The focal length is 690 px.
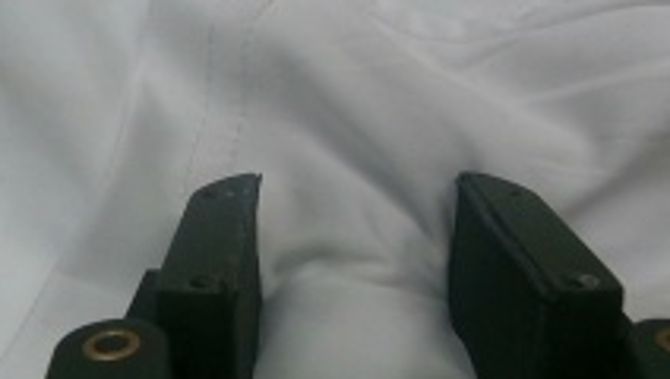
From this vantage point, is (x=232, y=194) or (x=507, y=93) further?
(x=507, y=93)

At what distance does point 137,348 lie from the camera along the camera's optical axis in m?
0.07

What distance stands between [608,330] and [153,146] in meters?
0.07

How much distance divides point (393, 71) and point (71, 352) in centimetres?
7.1

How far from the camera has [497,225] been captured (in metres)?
0.08

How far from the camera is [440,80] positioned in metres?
0.12

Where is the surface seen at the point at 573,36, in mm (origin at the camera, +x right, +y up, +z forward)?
(42, 27, 124)

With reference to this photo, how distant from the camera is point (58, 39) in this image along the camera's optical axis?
0.13 meters

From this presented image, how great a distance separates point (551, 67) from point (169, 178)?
0.07 metres

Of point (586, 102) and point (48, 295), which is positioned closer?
point (48, 295)

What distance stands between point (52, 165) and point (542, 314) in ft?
0.26

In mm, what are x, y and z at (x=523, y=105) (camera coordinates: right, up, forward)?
(32, 14, 117)

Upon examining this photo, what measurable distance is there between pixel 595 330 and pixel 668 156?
0.172 ft

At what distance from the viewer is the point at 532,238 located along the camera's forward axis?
80 mm

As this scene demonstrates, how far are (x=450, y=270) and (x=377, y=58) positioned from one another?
0.04m

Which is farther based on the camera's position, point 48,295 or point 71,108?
point 71,108

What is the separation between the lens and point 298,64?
0.12 m

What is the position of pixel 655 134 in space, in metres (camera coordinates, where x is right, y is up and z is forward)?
(0.051, 0.009, 0.111)

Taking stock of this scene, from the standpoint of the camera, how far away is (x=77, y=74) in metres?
0.12

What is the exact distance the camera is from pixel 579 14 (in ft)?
0.42

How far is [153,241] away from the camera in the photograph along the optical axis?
0.320 feet
